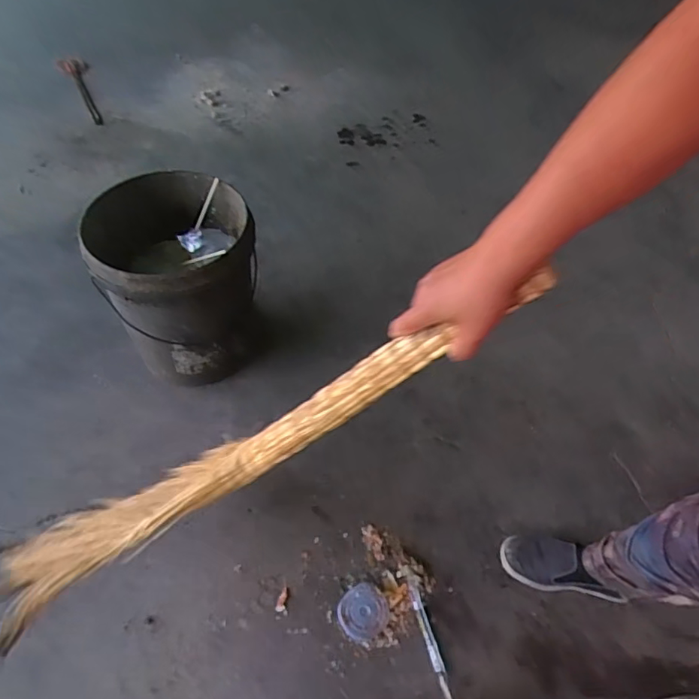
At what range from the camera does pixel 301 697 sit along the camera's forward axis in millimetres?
852

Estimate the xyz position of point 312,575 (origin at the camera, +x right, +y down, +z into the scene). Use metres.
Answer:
(-0.069, 0.419, 0.970)

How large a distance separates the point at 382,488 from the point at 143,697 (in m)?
0.54

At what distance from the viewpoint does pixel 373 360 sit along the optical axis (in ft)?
1.81

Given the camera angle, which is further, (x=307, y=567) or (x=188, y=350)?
(x=188, y=350)

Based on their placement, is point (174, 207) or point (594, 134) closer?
point (594, 134)

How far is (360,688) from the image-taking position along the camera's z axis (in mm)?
868

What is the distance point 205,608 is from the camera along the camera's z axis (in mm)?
925

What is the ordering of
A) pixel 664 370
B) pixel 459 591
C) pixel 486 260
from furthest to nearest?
pixel 664 370 > pixel 459 591 > pixel 486 260

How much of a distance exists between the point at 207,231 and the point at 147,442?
46.1cm

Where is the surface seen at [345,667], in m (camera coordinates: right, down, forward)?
(-0.007, 0.536, 0.882)

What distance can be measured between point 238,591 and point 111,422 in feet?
1.50

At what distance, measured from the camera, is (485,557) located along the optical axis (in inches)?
40.17

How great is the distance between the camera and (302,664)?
87.7cm

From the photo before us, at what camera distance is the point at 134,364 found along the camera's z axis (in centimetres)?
120.9

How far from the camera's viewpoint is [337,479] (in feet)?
3.56

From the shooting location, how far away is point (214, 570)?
0.96 metres

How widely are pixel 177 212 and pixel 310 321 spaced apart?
1.277 ft

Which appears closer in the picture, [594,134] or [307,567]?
[594,134]

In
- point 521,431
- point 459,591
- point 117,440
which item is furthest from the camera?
point 521,431

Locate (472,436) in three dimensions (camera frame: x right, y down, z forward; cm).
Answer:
(28.0, 19.8, 119.0)

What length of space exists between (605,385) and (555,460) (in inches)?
10.99

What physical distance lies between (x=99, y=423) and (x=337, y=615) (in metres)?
0.63
